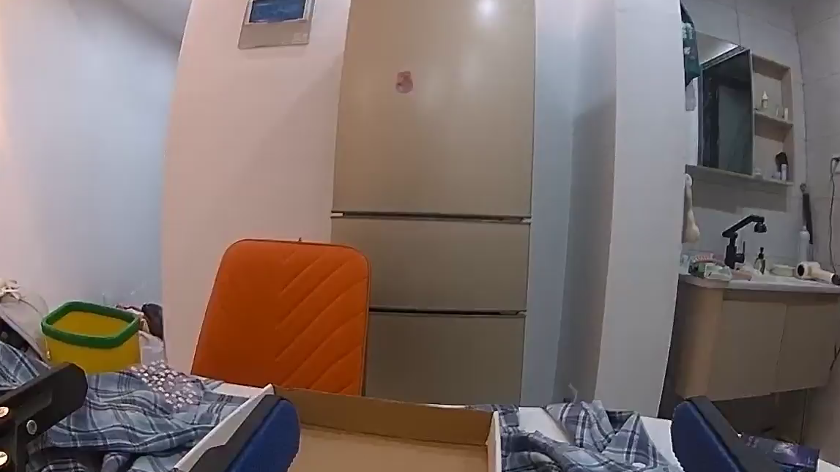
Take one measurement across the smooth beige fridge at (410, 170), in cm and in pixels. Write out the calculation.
Actual size ≈ 51.0 cm
Endpoints: (334, 167), (530, 176)
Size in pixels = √((530 − 334)² + (176 − 167)²) = 196 px
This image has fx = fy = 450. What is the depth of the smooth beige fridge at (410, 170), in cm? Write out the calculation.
Distance from the camera = focal length × actual size / size in pixels = 450 × 51.0 / 196 = 117.1 cm
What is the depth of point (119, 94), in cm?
223.5
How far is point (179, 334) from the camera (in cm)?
159.7
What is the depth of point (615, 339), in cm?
129.4
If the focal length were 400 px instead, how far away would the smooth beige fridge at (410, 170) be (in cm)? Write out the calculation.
Distance from the camera = focal length × actual size / size in pixels = 400 × 51.0 / 196 = 104.1 cm
